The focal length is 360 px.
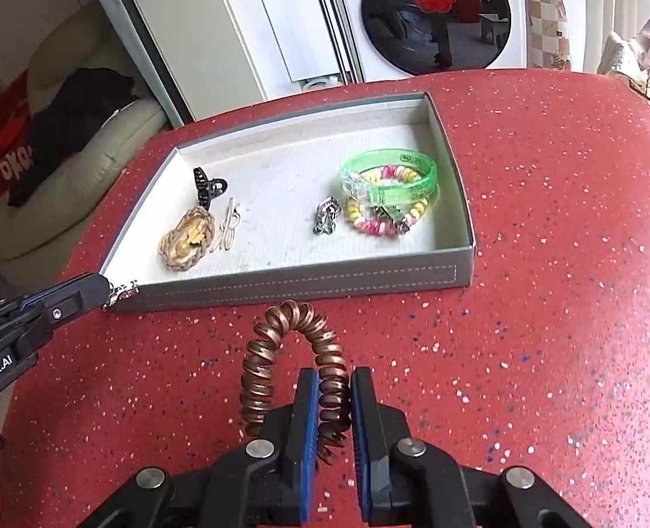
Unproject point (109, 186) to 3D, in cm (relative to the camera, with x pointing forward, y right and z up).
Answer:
(86.5, -60.8, 23.0)

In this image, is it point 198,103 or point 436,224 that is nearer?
point 436,224

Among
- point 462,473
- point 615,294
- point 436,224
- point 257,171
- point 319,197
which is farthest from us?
point 257,171

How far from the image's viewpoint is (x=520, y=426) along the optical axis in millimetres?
149

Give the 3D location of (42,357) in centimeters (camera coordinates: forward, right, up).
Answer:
(28.7, -30.6, -9.4)

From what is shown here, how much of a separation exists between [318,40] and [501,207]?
1.149 metres

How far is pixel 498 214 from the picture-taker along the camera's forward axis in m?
0.241

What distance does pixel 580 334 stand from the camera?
16.8cm

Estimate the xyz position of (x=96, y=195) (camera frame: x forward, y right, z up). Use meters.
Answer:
(0.862, -0.654, 0.208)

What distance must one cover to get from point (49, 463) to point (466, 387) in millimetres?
332

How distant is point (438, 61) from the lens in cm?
105.7

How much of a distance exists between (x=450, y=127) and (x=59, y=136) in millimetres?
1257

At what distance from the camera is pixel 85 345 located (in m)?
0.275

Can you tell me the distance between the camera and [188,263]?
0.942 ft

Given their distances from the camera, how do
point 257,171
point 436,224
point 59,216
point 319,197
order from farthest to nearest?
point 59,216 → point 257,171 → point 319,197 → point 436,224

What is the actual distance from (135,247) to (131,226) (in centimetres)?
2.2

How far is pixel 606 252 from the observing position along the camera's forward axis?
194mm

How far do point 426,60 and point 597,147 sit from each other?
1002 millimetres

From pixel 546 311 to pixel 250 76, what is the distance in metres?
1.005

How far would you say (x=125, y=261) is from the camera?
0.300m

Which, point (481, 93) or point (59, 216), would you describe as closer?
point (481, 93)

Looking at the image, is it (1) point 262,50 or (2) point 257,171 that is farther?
(1) point 262,50

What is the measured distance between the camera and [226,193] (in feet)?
1.129
